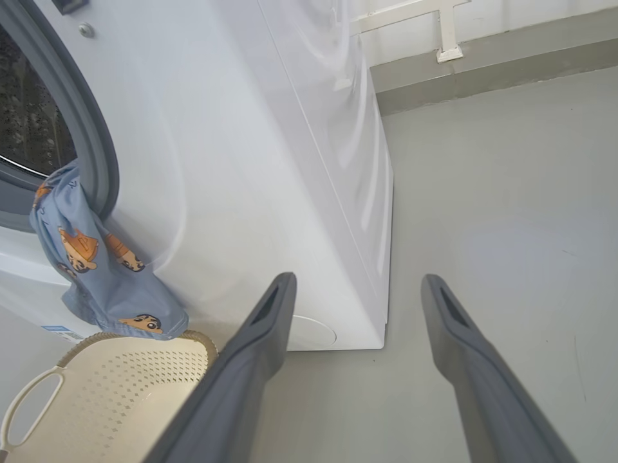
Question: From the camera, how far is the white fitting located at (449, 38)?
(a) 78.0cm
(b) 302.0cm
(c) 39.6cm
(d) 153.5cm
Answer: (a)

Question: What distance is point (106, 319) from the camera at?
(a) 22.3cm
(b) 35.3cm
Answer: (b)

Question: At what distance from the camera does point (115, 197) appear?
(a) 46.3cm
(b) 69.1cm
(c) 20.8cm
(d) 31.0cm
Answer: (d)

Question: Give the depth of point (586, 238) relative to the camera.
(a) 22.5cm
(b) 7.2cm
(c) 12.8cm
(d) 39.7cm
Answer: (d)

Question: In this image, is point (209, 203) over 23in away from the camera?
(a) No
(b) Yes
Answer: (a)

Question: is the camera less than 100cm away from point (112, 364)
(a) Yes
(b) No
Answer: (a)

